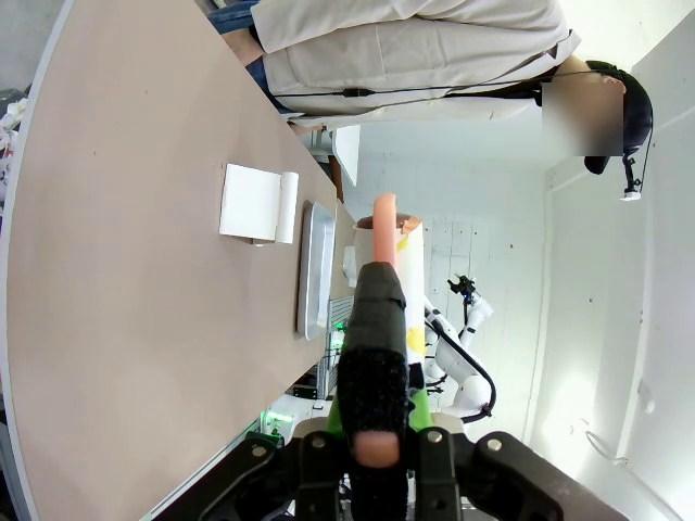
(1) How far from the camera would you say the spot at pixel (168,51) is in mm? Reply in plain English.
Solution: 353 millimeters.
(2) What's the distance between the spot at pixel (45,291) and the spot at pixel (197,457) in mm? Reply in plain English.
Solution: That's roughly 349 millimeters.
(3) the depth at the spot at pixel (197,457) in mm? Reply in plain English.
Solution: Maybe 480 millimeters.
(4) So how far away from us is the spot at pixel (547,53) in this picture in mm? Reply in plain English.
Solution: Close to 649 millimeters.
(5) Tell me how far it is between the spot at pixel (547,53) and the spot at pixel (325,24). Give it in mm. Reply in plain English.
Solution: ~450 millimeters
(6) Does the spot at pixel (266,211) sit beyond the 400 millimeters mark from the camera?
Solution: yes
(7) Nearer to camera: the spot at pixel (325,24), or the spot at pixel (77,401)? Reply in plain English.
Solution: The spot at pixel (77,401).
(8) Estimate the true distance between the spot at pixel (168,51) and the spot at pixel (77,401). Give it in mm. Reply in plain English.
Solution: Close to 360 millimeters.
